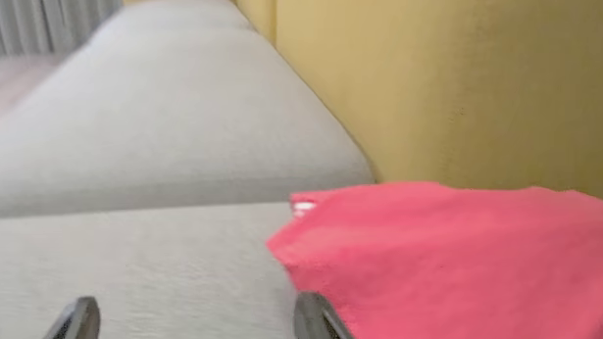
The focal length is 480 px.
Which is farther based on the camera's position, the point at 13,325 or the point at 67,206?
the point at 67,206

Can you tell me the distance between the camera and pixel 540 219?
0.792 feet

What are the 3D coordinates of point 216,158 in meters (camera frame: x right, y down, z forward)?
(-0.099, -0.014, 0.577)

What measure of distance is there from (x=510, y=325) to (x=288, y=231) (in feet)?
0.37

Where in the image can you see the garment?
(522, 311)

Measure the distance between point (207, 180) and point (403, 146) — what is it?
228mm

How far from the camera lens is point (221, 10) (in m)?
1.93

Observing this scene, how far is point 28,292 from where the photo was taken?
26.3 cm

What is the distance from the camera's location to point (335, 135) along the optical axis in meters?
0.67

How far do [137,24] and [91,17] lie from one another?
2.06 metres

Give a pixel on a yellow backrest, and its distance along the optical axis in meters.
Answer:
(483, 47), 0.519 meters

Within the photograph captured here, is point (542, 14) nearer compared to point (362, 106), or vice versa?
point (542, 14)

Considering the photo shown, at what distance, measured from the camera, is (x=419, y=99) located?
58.2cm

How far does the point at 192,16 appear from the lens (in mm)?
1740

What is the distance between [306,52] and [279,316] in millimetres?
892

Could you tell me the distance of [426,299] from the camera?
0.700 ft

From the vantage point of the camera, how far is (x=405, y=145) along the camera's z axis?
60.6 centimetres

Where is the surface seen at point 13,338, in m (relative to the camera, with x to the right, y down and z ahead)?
(-0.151, 0.087, 0.222)

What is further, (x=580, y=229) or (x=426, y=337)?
(x=580, y=229)
